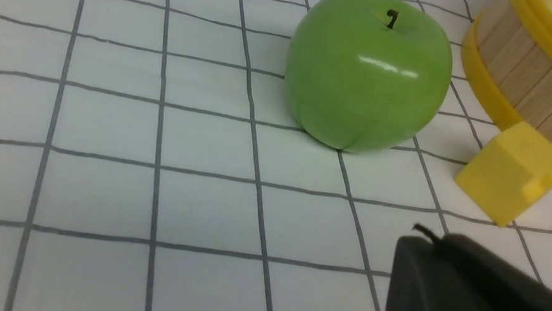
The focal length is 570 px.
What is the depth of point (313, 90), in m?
0.263
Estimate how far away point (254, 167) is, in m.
0.265
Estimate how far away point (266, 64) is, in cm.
32.0
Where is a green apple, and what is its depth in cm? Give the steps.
Location: (368, 62)
Endpoints: (293, 37), (437, 109)
Apparent span = √((437 - 293)² + (109 - 37)²) = 161 px
Real span ≈ 7.4 cm
Depth = focal length × real span / apparent span = 570 × 7.4 / 161 = 26.2 cm
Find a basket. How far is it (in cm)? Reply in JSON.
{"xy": [539, 79], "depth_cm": 32.7}
